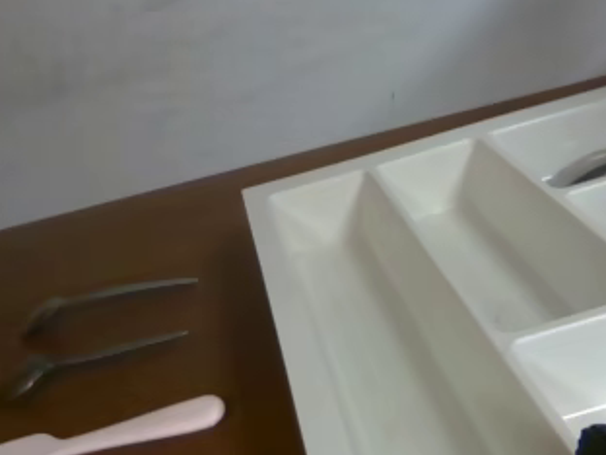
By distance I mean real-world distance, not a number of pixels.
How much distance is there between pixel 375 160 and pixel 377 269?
0.083 m

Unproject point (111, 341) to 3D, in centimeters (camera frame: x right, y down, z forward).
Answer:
(-12.8, 7.6, 41.6)

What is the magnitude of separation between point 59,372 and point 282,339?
0.181 meters

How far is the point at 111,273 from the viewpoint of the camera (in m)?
0.494

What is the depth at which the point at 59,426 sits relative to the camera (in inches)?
14.03

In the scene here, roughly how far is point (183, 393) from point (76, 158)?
0.321m

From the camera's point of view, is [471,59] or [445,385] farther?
[471,59]

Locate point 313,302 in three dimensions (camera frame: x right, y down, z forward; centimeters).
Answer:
(0.6, 4.8, 40.6)

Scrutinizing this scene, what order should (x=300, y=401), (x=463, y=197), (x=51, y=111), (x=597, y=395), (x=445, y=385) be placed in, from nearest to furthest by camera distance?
(x=300, y=401), (x=597, y=395), (x=445, y=385), (x=463, y=197), (x=51, y=111)

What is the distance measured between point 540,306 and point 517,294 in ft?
0.057

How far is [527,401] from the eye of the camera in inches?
9.79

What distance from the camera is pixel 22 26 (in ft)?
1.750

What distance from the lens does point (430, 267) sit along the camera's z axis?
34.2 centimetres

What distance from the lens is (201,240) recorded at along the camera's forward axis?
0.510 m

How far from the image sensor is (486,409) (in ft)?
0.936

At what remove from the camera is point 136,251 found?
1.697ft

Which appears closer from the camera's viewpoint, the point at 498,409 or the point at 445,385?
the point at 498,409

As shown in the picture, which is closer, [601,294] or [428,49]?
[601,294]

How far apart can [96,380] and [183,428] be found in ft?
0.277

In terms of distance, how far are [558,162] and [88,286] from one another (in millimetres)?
365

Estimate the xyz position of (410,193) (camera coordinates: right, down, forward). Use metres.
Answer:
(0.077, -0.024, 0.460)

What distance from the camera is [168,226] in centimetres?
54.4

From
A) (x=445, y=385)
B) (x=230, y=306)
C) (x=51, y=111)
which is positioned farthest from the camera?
(x=51, y=111)
